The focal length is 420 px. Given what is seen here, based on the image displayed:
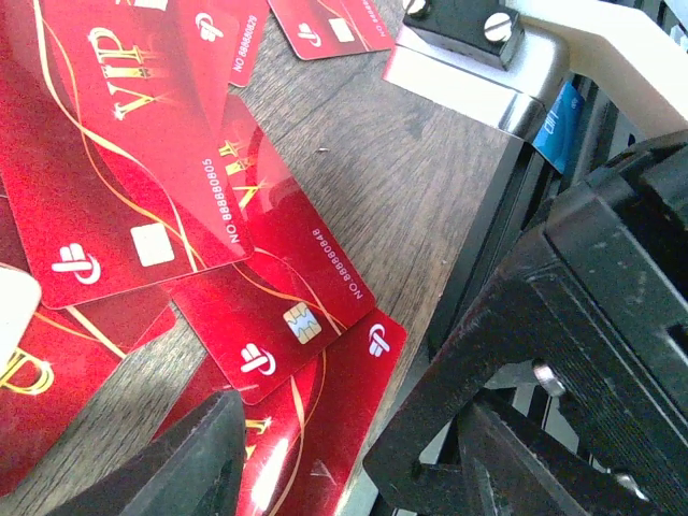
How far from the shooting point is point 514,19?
8.4cm

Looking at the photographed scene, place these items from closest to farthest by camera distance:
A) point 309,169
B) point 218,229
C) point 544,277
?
point 544,277 < point 218,229 < point 309,169

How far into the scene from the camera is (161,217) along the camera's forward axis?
0.116 meters

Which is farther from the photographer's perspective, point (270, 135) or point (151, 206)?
point (270, 135)

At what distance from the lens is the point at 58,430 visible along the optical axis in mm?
93

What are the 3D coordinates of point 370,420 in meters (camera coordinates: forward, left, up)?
(0.131, -0.007, -0.050)

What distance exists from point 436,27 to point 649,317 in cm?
7.1

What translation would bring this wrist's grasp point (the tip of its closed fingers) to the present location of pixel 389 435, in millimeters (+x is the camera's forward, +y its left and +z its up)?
(5, -9, -7)

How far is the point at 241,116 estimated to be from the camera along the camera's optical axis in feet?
0.455

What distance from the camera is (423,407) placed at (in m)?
0.090

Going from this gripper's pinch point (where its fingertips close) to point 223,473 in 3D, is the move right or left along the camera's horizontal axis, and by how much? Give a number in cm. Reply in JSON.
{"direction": "left", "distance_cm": 2.5}

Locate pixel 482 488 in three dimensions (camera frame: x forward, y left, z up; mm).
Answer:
(81, -26, -44)

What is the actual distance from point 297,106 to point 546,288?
0.387ft

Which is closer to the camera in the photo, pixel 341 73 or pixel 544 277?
pixel 544 277

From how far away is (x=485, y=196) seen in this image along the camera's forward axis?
20.7 cm

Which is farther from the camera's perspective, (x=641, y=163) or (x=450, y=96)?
(x=450, y=96)

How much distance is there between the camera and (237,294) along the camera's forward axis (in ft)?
0.397

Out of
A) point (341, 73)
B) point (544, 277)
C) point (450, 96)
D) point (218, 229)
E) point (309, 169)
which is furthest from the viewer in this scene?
point (341, 73)

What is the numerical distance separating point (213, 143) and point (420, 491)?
0.373 feet

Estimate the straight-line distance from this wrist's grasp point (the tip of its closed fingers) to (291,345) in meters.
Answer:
0.036

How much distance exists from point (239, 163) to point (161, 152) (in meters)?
0.023

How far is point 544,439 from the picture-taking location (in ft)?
0.218

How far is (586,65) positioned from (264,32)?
0.113m

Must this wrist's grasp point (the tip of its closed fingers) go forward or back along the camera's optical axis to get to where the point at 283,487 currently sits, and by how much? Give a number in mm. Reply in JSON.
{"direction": "forward", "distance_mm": 18}

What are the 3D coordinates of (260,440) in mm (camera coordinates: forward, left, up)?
(114, 24, -48)

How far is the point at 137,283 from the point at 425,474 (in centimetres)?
8.7

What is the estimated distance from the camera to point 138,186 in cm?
11.5
